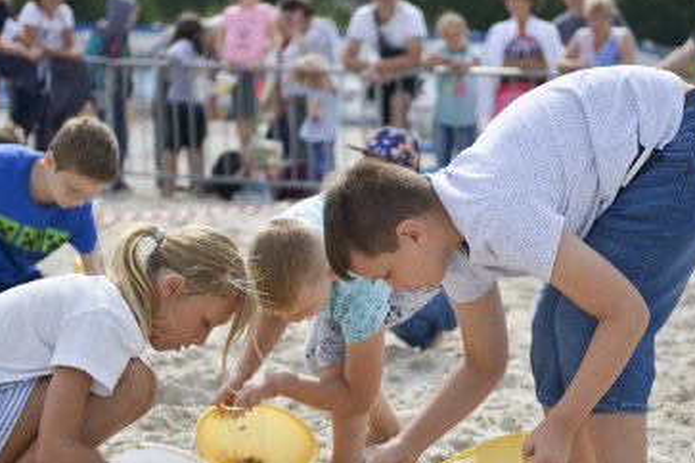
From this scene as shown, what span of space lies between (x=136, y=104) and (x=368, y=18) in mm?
2815

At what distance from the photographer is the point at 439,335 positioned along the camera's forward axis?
5075mm

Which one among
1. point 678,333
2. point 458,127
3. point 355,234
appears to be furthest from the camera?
point 458,127

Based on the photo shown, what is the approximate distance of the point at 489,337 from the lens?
2.96 meters

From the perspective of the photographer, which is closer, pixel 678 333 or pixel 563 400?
pixel 563 400

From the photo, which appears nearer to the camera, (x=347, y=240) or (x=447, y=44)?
(x=347, y=240)

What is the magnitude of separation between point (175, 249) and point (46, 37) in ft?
21.5

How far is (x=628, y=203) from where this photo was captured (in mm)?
2792

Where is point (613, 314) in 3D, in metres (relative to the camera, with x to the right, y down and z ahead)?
(0.53, 0.16, 2.58)

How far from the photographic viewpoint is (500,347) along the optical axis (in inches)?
118

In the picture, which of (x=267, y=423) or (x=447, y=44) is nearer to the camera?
(x=267, y=423)

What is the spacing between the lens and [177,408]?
4.25 m

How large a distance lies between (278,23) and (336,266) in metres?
7.11

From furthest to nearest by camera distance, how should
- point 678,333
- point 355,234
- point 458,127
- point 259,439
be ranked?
1. point 458,127
2. point 678,333
3. point 259,439
4. point 355,234

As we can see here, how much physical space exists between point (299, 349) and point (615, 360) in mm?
2643

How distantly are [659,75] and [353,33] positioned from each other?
6371 mm

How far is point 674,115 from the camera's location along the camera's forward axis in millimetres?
2811

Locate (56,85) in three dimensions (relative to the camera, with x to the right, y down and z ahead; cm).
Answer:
(-198, -100, 911)

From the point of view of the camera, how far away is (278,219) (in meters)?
3.34

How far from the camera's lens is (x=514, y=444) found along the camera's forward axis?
3.33m

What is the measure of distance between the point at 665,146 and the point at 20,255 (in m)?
2.52

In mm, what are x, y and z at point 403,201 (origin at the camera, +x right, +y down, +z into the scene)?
(110, -59, 2597)

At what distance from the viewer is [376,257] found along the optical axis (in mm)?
2635
